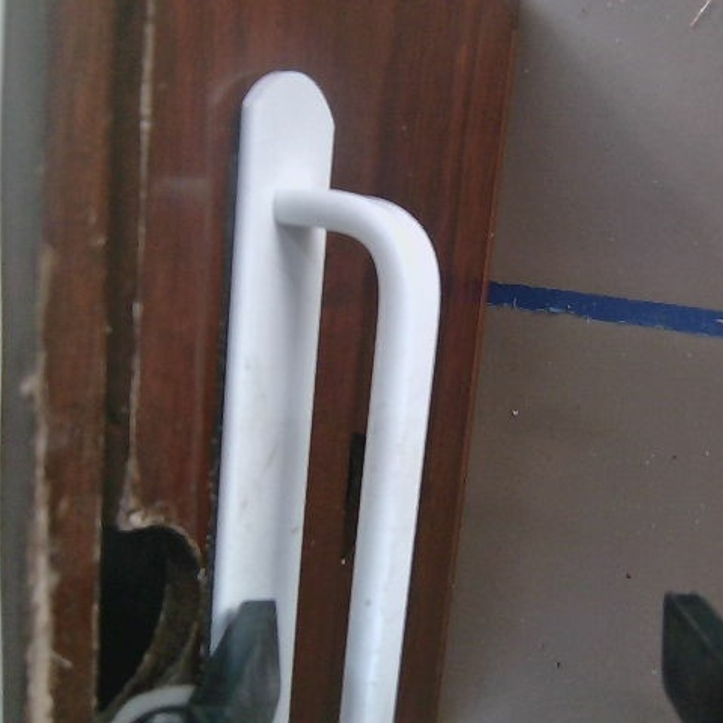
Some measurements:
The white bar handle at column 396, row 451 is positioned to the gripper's left.
